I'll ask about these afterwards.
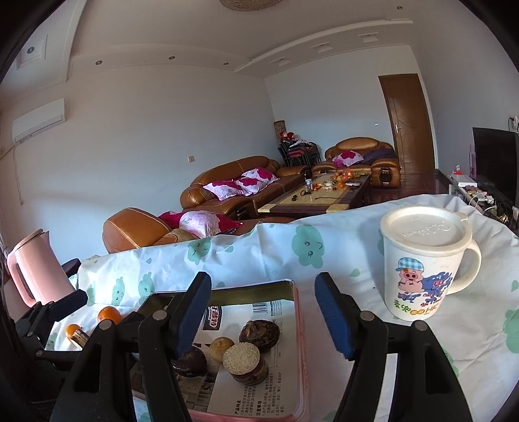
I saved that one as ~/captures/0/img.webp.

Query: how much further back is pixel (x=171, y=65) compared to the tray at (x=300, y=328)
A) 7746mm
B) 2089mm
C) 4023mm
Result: B
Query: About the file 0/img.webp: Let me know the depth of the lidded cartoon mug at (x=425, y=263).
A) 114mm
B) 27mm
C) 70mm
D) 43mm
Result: A
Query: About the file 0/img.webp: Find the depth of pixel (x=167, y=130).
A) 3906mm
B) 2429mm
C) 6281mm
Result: B
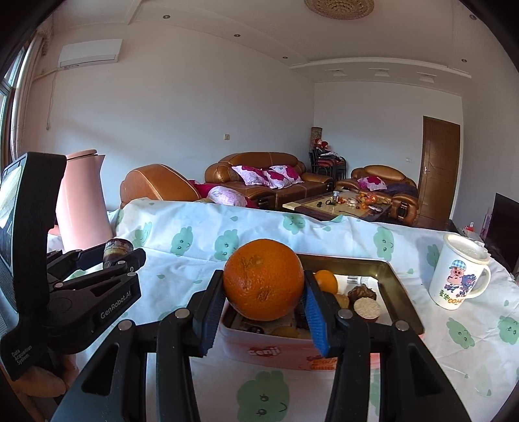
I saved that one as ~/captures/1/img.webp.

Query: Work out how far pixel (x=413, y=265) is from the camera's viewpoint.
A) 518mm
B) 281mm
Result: B
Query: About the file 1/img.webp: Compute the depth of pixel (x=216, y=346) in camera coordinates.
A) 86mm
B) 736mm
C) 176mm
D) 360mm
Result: C
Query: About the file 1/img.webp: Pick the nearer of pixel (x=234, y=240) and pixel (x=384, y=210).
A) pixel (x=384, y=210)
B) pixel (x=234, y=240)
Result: B
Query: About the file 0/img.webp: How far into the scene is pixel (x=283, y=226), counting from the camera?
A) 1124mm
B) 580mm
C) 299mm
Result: C
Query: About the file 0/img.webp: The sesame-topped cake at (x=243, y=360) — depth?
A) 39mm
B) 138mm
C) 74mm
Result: B
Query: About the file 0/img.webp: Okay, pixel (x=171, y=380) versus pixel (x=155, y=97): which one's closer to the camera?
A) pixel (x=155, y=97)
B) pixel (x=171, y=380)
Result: B
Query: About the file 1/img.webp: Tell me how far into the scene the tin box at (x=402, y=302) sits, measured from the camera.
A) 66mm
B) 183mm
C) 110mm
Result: B
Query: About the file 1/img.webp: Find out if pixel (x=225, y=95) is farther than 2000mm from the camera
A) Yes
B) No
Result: A
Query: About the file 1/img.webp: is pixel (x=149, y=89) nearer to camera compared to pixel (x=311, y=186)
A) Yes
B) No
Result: A
